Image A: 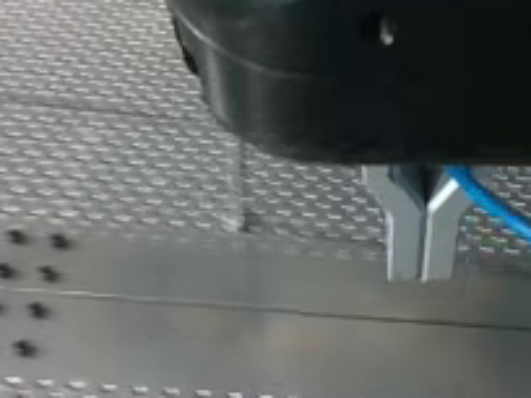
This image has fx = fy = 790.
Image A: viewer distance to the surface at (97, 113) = 69.2 centimeters
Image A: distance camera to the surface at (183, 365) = 52.9 centimeters
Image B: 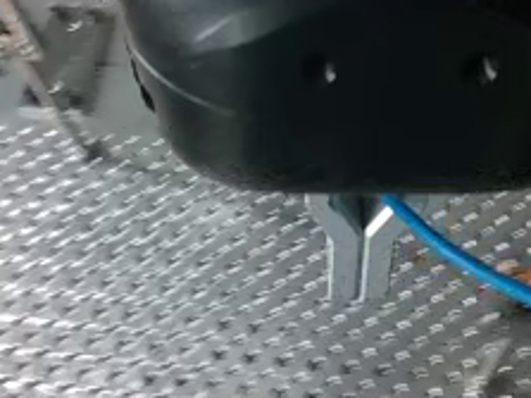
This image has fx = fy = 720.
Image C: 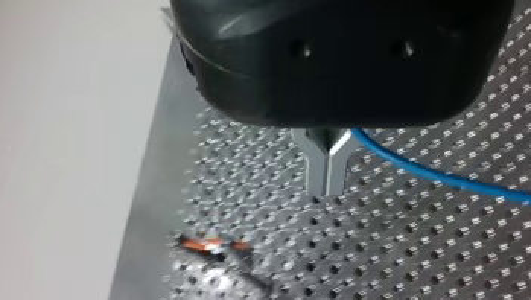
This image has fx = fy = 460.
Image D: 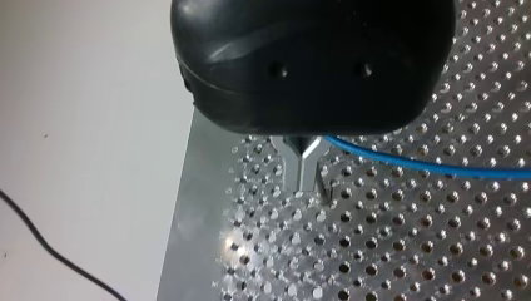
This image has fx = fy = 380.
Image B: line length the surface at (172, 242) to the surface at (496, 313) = 21.3 centimeters
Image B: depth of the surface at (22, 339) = 46.2 centimeters
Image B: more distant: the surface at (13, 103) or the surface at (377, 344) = the surface at (13, 103)
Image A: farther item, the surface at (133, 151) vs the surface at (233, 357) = the surface at (133, 151)
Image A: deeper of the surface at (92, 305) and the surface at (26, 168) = the surface at (26, 168)
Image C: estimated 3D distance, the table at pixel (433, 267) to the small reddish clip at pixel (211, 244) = 18.6 centimeters
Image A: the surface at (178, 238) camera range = 60.3 centimeters
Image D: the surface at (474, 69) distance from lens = 33.2 centimeters
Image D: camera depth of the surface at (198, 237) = 32.8 centimeters
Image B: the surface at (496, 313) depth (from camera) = 43.4 centimeters
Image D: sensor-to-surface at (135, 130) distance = 39.0 centimeters
